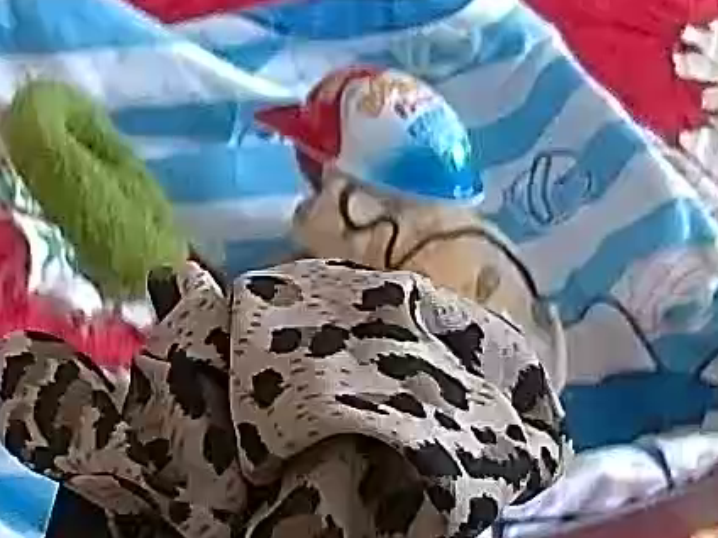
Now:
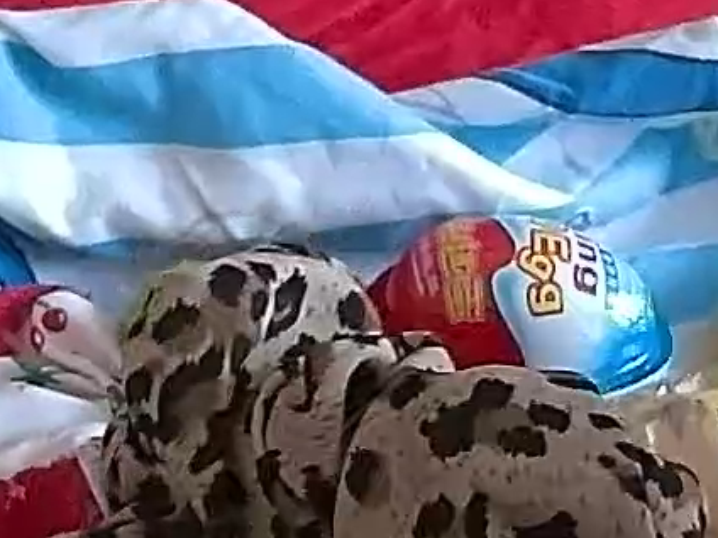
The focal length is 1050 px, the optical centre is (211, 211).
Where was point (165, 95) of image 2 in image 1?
[13, 22]
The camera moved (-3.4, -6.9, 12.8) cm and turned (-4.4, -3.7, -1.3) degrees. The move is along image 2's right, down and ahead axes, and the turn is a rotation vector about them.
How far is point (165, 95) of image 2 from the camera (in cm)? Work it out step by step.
Same point in image 1: (13, 22)
Lens distortion: small
Corrected for the turn = (13, 22) rotated by (4.4, 3.7, 1.3) degrees = (85, -64)
Disparity in y = -64 − 95 = -159 px
Pixels from centre = -64 − 211 = -275 px
Depth = (focal length × move down − pixels from centre × move ahead) / disparity = (1050 × (-6.9) − (-275) × 12.8) / (-159) = (-7245 − (-3520)) / (-159) = -3725 / (-159) = 23.4 cm
